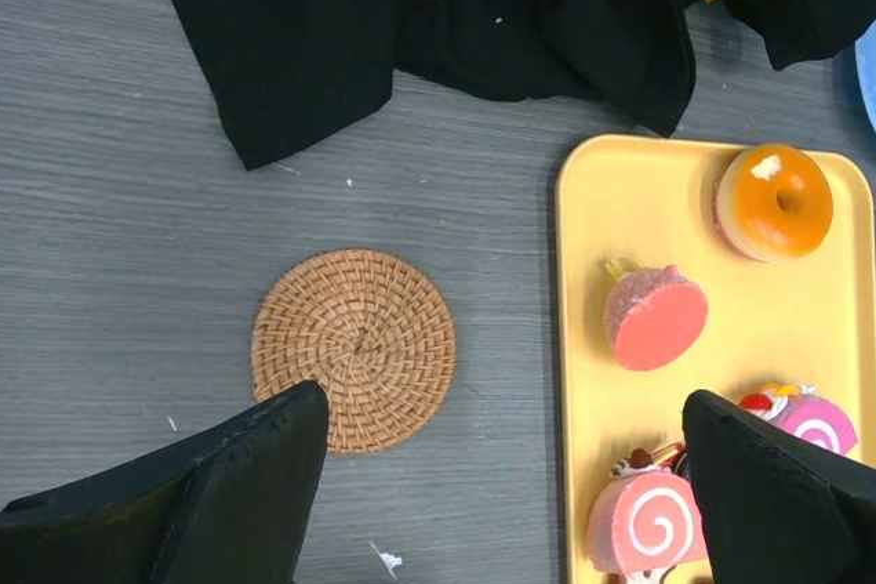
> Gust hitting the orange donut on its outward-facing side: would it move right or left in the photo?
left
> If the gripper needs to retreat from the orange donut, does it go right or left from the camera's viewpoint?
left
